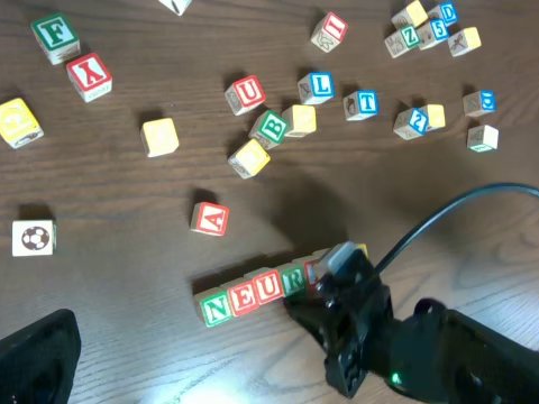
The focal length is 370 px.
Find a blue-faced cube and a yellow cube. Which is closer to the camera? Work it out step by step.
Blue-faced cube: at (316, 89), depth: about 43.6 cm
Yellow cube: at (15, 121), depth: about 32.4 cm
Comparison: 32.4 < 43.6
Closer to the camera: yellow cube
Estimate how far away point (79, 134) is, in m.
0.365
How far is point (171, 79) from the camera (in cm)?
40.4
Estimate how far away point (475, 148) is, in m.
0.569
